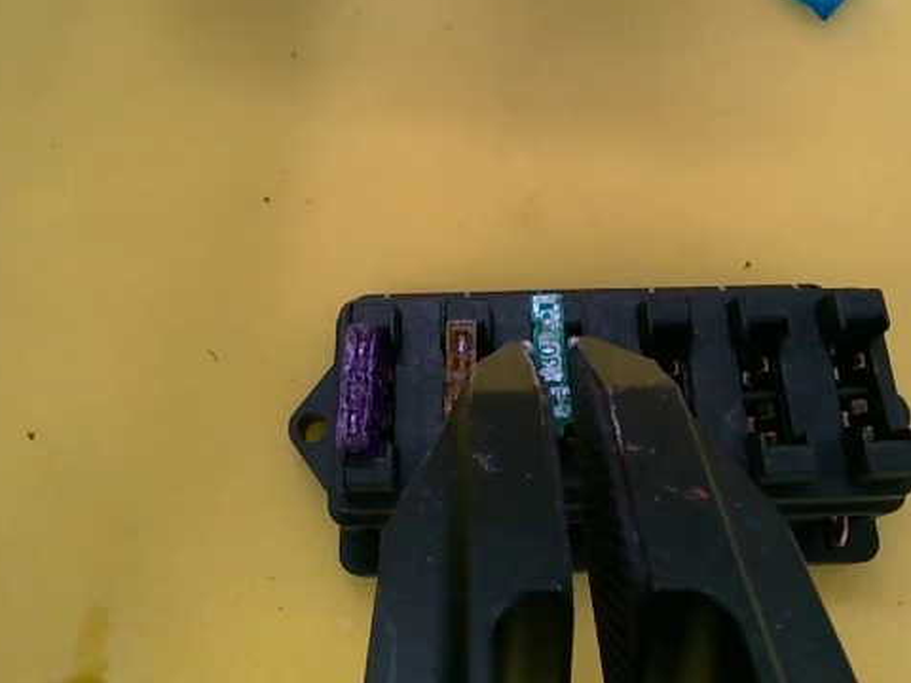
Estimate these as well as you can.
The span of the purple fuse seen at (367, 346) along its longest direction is 2 cm.
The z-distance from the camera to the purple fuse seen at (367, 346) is 12 cm.
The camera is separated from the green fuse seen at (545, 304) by 13 cm.
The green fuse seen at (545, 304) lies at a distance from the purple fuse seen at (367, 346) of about 3 cm.
